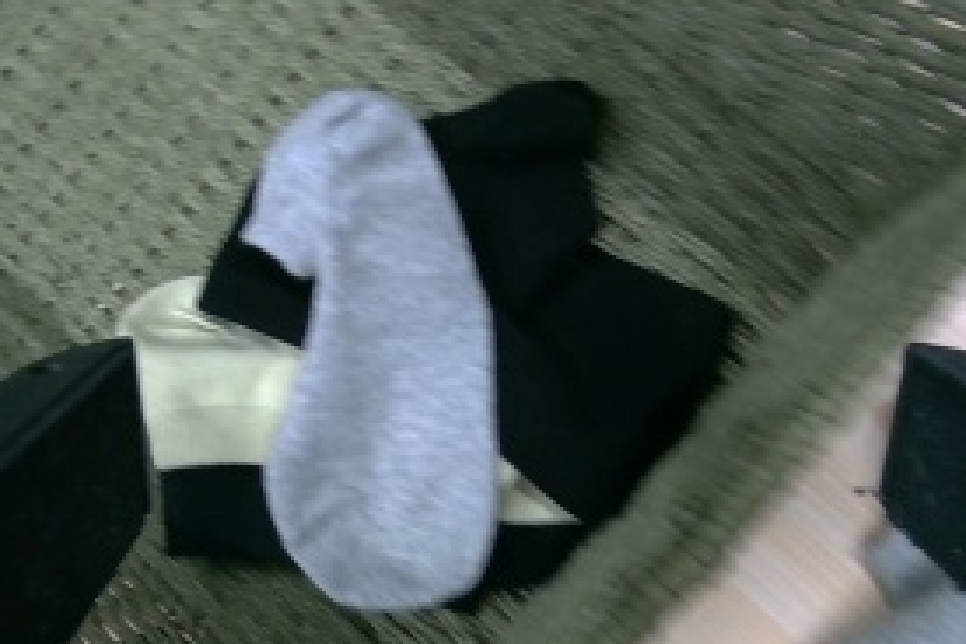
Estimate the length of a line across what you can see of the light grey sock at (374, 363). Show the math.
Physical size: about 14.6 cm
Endpoints: (350, 91), (396, 607)
Apparent size = sqrt((396 - 350)^2 + (607 - 91)^2) = 518 px
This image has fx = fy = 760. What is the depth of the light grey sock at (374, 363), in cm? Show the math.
Depth = focal length * physical size / apparent size = 760 * 14.6 / 518 = 21.4 cm
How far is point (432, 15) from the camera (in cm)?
26.6
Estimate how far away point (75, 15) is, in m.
0.294
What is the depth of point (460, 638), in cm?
24.5
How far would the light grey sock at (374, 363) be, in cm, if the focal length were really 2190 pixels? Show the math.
Depth = focal length * physical size / apparent size = 2190 * 14.6 / 518 = 61.7 cm
